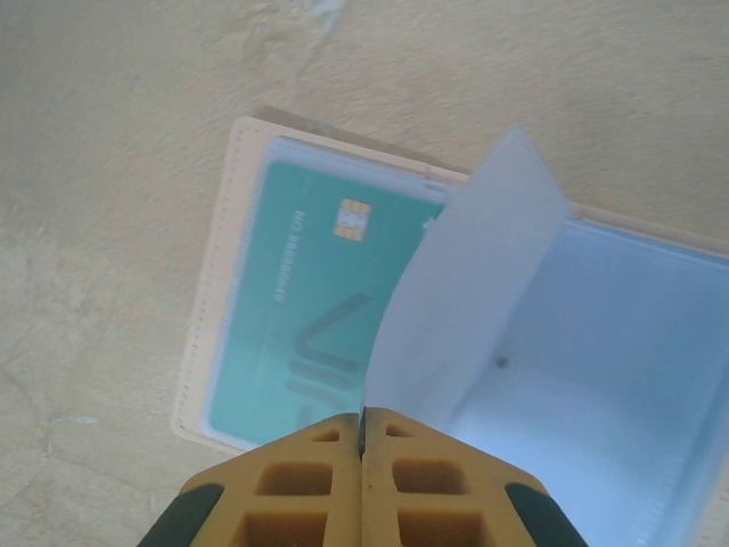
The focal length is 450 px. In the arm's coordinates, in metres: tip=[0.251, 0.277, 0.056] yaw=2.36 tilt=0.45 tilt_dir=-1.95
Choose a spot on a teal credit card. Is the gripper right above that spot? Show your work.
Teal credit card: pixel (335, 234)
Spot straight below the gripper: (387, 385)
Gap right in the picture ≈ -0.017 m
Gap up in the picture ≈ 0.042 m
Picture right, in the arm's axes = (cos(yaw), sin(yaw)) = (cos(2.36), sin(2.36)) = (-0.710, 0.704)
Picture up, in the arm's axes = (-sin(yaw), cos(yaw)) = (-0.704, -0.710)
Move = gap right · picture right + gap up · picture up = -0.017 · (-0.710, 0.704) + 0.042 · (-0.704, -0.710) = (-0.017, -0.042) m
Target = tip + move = (0.251, 0.277) + (-0.017, -0.042) = (0.234, 0.235) m
Distance to move = √((-0.017)² + (-0.042)²) = 0.045 m
Lined up (within 0.02 m)? 0.045 ≥ 0.02, so no
